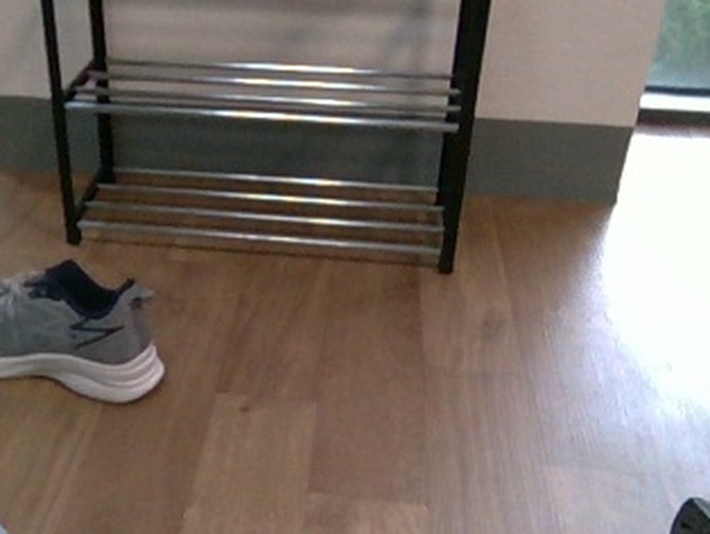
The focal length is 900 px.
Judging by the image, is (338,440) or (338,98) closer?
(338,440)

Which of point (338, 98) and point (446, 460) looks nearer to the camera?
point (446, 460)

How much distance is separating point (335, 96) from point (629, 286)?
467 mm

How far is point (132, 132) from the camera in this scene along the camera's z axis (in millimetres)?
1355

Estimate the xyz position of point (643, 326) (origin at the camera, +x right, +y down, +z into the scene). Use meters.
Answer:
(0.333, 0.072, 1.109)

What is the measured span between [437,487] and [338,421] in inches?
4.90

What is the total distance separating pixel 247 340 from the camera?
101.6cm

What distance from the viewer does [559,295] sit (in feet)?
3.81

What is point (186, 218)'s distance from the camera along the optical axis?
49.93 inches

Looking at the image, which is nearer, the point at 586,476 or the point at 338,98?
the point at 586,476

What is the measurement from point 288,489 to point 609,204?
0.80 meters

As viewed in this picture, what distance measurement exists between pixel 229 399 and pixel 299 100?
1.707 feet

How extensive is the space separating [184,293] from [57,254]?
202 mm

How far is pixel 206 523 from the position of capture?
0.77 m

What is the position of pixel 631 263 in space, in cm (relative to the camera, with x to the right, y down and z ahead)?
(36.2, -0.3, 125.8)

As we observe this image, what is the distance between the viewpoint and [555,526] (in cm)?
80.5

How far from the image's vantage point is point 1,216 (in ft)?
4.10

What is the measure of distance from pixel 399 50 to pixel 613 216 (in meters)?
0.41

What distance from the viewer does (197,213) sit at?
1.28 m

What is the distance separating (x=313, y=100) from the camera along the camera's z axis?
50.77 inches

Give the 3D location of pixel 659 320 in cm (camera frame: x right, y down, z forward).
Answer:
(35.7, 6.5, 112.8)
